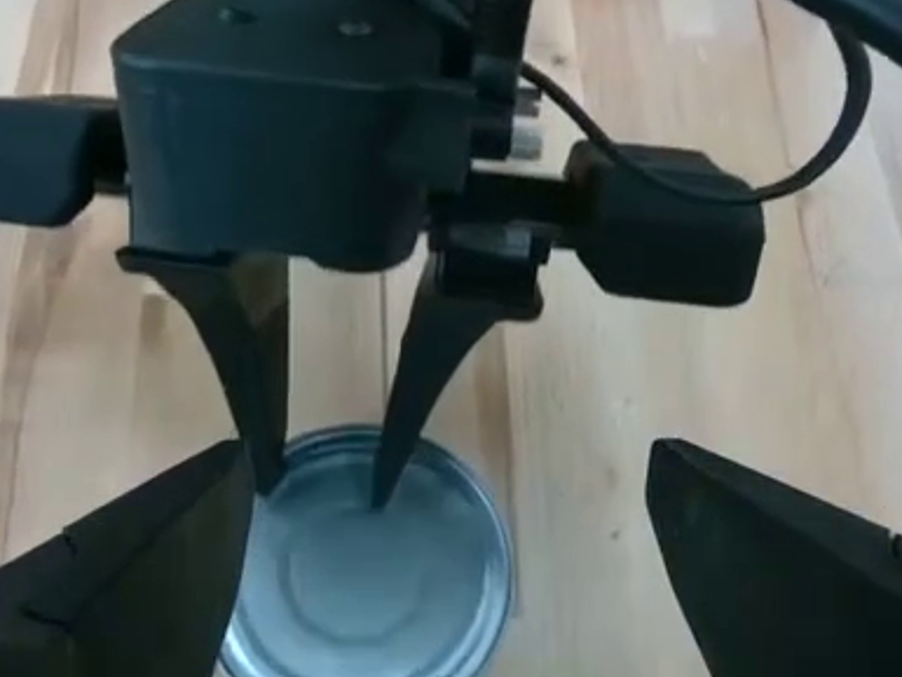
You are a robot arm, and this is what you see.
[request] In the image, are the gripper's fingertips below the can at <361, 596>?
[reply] no
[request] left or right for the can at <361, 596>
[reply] left
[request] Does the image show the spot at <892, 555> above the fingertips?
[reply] no
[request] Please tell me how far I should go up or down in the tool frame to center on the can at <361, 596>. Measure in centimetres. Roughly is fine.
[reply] down by 9 cm
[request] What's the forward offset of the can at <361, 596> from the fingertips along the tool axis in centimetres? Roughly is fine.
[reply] 8 cm
